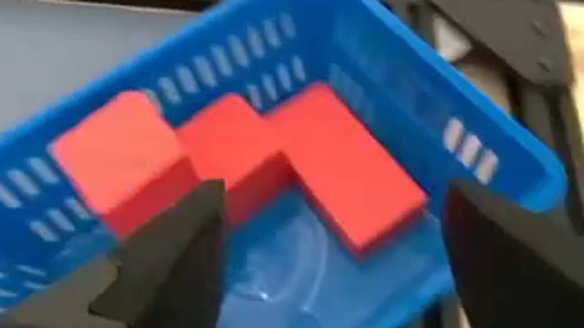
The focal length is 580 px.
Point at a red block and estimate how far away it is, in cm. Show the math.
Pixel: (121, 159)
Edge pixels: (82, 195), (171, 131)
Apparent span = √((171 - 82)² + (195 - 131)²) = 110 px
Real span ≈ 2.9 cm
Depth = focal length · real span / apparent span = 580 · 2.9 / 110 = 15.3 cm
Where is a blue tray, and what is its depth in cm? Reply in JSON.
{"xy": [301, 29], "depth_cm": 21.3}
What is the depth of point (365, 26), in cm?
19.4
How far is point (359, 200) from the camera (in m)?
0.189
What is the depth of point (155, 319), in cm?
6.4
